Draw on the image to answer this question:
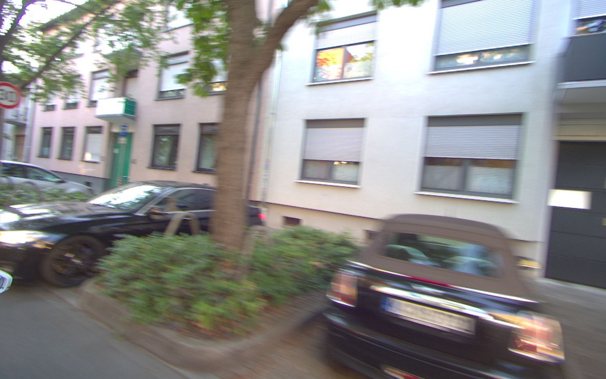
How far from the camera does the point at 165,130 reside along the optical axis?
45.5 feet

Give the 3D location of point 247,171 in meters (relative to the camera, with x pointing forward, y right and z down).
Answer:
(3.60, -0.65, -0.29)

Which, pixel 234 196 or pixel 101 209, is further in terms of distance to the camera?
pixel 101 209

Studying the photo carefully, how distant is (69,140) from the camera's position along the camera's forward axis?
66.3ft

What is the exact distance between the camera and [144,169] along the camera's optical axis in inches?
568

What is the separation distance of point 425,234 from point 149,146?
14.6m

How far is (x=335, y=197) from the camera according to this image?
9231 millimetres

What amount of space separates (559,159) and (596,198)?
105 centimetres

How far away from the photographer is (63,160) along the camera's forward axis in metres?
19.0

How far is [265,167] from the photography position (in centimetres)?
1040

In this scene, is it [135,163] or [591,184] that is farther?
[135,163]

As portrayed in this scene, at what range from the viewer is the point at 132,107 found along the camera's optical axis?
1496cm

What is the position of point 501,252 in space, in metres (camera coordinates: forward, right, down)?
(2.34, 1.48, 0.39)

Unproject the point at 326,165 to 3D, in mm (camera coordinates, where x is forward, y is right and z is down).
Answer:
(9681, 684, -957)

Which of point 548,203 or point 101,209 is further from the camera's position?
point 548,203

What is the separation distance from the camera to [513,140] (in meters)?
7.05

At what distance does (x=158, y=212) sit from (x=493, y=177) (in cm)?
720

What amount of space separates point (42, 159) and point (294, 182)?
20.3 m

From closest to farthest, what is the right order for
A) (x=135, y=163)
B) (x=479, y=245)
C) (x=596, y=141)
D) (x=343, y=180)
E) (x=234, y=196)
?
(x=479, y=245), (x=234, y=196), (x=596, y=141), (x=343, y=180), (x=135, y=163)

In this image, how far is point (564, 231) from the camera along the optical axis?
23.1 ft

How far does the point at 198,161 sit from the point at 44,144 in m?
16.2

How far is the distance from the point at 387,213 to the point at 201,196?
4781 mm

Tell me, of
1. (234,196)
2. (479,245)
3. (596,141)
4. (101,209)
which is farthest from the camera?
(596,141)
